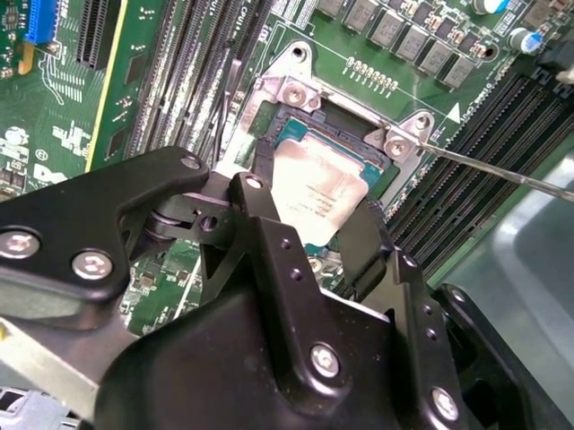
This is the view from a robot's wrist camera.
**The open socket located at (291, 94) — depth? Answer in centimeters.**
Around 13.4 cm.

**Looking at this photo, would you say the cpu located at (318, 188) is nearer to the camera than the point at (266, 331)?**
Nope.

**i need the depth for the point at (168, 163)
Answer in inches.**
Around 3.9 in.

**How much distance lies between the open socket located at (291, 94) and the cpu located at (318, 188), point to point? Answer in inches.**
Around 1.5 in.

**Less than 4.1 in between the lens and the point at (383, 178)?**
Nope.

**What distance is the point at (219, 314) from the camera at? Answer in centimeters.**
Around 6.8 cm.

